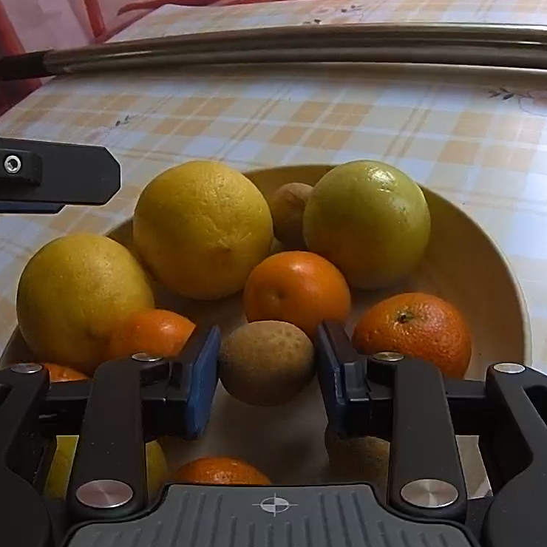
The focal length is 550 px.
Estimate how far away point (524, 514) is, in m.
0.05
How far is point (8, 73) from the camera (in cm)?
63.6
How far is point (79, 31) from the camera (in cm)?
74.7
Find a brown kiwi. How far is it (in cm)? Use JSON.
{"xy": [267, 363], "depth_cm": 12.4}
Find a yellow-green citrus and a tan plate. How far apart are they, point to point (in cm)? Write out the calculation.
Yellow-green citrus: pixel (365, 221), depth ≈ 18.4 cm
Tan plate: pixel (503, 277), depth ≈ 16.6 cm
Difference in the image plane ≈ 4.7 cm
Depth difference = 18.4 - 16.6 = 1.8 cm
Total distance = √(difference in the image plane² + depth difference²) = √(4.7² + 1.8²) = 5.0 cm
